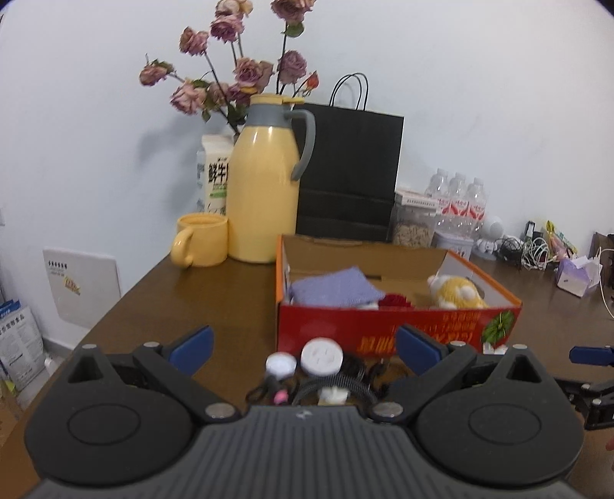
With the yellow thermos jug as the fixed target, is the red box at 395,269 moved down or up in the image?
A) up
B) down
A
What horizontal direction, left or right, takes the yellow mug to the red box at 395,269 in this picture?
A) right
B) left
A
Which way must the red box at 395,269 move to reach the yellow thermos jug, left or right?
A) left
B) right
A
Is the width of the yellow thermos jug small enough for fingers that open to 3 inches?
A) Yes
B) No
B
